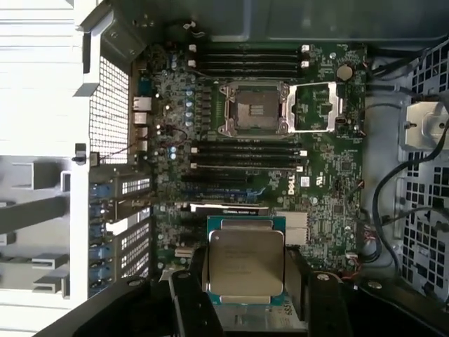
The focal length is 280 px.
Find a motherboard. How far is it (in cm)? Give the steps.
Position in the image: (255, 133)
Opposite edges: (138, 157), (361, 157)
Size in pixels = 361 - 138 = 223 px
Physical size: about 30.3 cm
Distance from the camera = focal length * physical size / size in pixels = 280 * 30.3 / 223 = 38.0 cm
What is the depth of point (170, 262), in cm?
39.2
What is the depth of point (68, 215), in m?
0.418
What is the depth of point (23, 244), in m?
0.424
